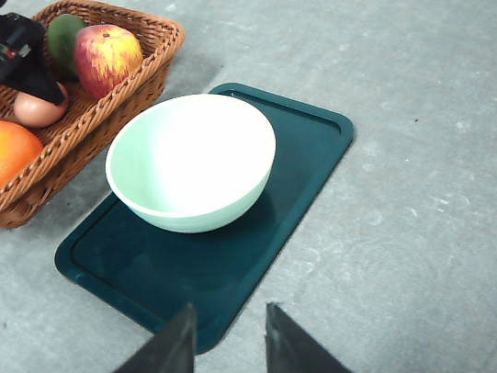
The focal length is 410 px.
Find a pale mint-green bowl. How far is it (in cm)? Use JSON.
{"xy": [189, 163], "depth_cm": 36.7}
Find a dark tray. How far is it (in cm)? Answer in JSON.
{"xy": [146, 270], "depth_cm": 33.6}
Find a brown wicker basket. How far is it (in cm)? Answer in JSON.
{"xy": [73, 141], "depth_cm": 35.6}
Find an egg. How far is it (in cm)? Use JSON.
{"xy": [34, 113], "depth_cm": 41.5}
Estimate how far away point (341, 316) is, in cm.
29.8
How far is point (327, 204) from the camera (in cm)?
35.7
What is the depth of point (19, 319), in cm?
32.8
